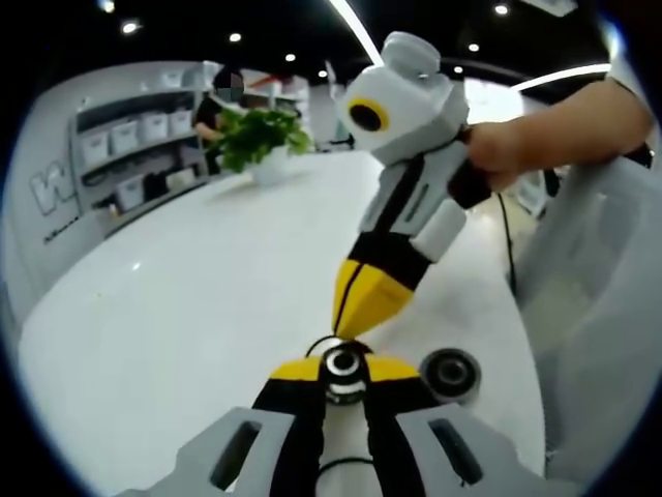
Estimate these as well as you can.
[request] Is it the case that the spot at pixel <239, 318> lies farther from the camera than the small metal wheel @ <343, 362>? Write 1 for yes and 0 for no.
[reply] 1
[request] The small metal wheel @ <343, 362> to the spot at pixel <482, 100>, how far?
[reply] 5.69m
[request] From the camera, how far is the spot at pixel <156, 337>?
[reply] 0.16m
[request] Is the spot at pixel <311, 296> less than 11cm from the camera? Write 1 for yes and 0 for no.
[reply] 0
